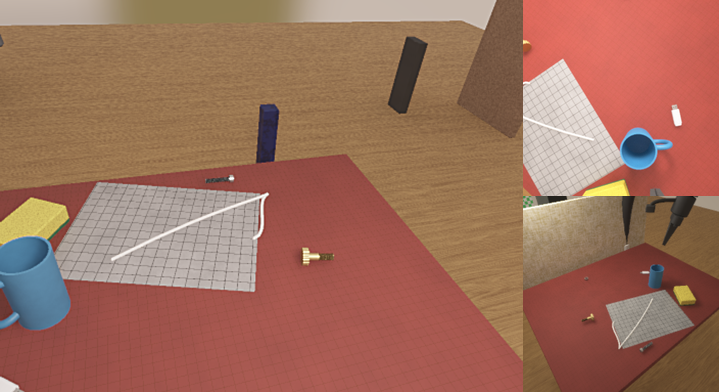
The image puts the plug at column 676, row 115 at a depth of 0.336 m.
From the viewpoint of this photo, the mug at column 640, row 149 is 0.339 m away.
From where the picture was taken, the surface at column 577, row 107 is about 0.376 m away.
